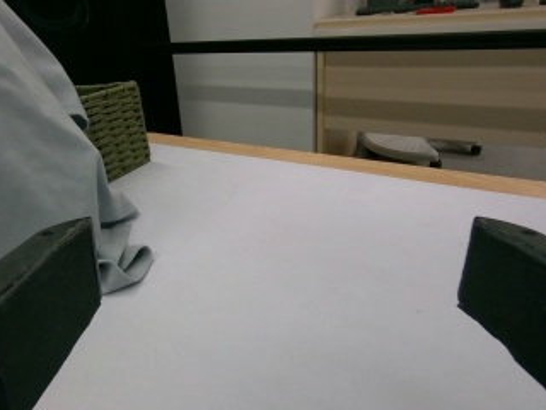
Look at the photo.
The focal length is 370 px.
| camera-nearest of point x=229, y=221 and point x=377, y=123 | Point x=229, y=221. |
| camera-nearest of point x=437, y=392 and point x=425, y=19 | Point x=437, y=392. |
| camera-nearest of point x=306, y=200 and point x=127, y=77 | Point x=306, y=200. |
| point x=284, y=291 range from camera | 29.4 cm. |
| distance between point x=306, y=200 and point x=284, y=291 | 15.1 cm. |
